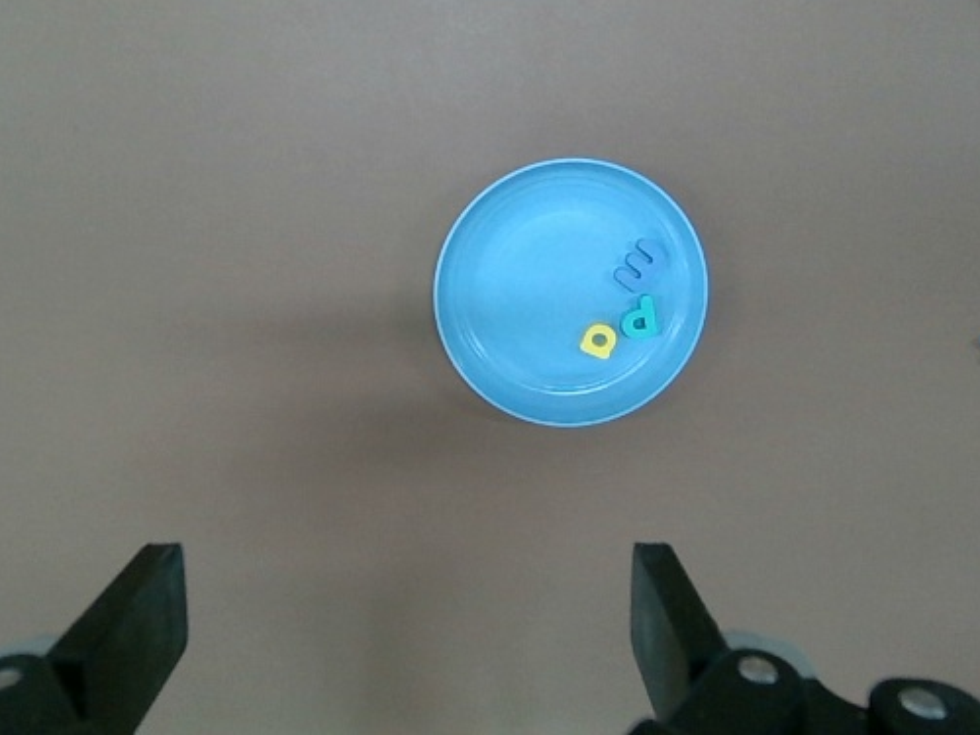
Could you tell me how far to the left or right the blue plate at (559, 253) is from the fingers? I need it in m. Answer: 0.084 metres right.
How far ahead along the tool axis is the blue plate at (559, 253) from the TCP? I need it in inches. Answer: 15.8 inches.
